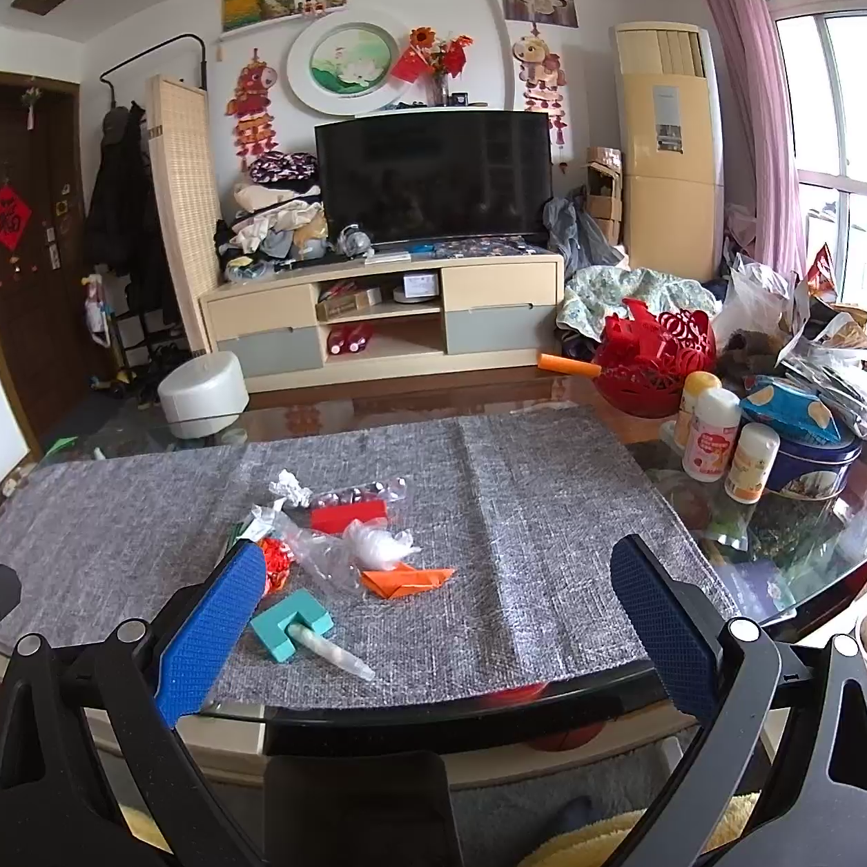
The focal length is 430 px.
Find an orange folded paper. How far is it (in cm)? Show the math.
Pixel: (405, 580)
Opposite edges: (366, 588), (453, 569)
Span in the image = √((453 − 366)² + (588 − 569)²) = 89 px
Physical span ≈ 7.7 cm
Depth = focal length × physical span ÷ span in the image = 430 × 7.7 ÷ 89 = 37.2 cm
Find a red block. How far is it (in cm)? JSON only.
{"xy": [347, 515], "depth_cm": 41.6}
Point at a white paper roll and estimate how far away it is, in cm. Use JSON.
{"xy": [329, 650], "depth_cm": 29.0}
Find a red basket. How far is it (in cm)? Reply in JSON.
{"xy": [654, 364], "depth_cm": 50.9}
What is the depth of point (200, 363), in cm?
145.4
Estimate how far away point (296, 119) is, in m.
1.599
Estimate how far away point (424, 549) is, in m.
0.394
